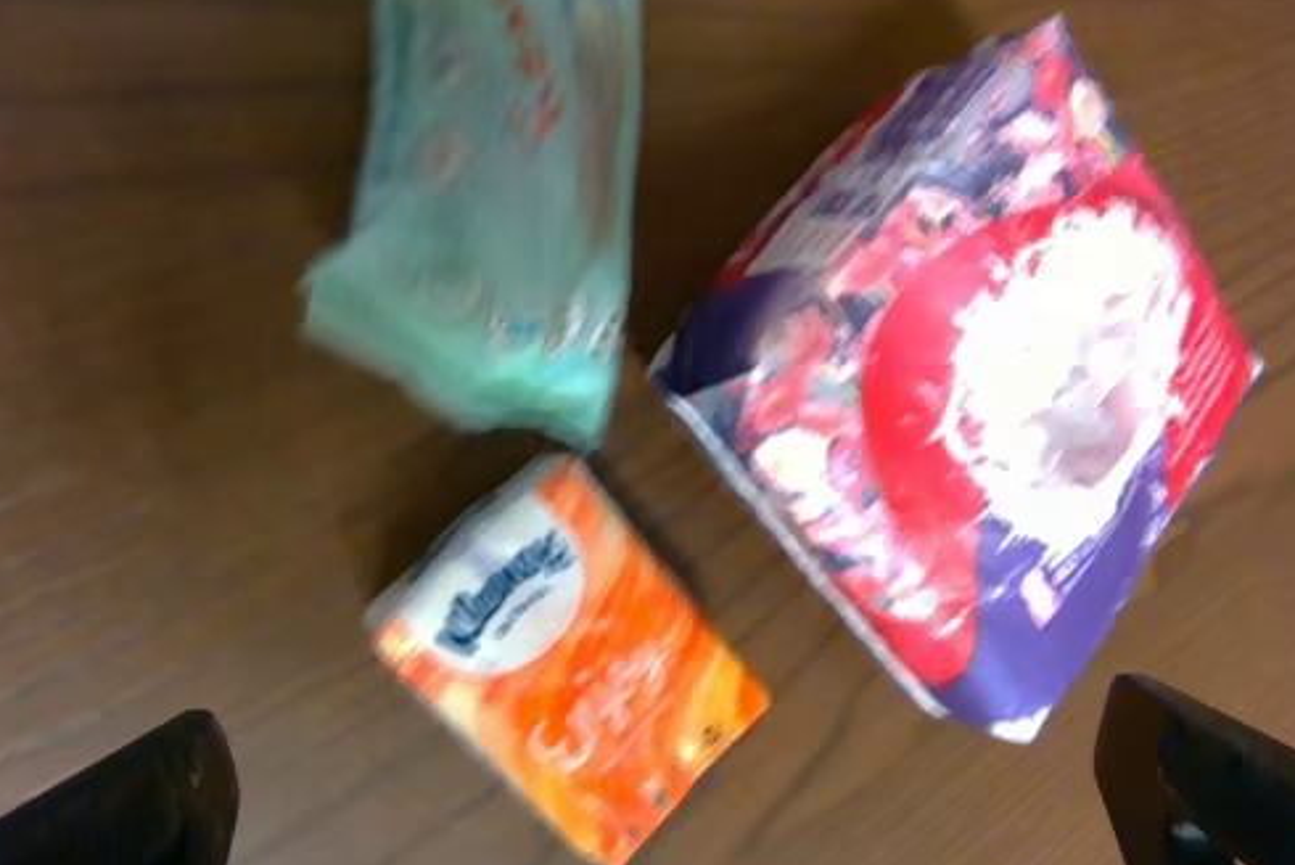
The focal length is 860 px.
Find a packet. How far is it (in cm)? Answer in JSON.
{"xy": [540, 630], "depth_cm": 16.7}
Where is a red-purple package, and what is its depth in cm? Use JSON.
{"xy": [958, 369], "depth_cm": 17.5}
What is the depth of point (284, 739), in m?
0.174
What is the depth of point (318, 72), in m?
0.175
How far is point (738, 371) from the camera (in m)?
0.161
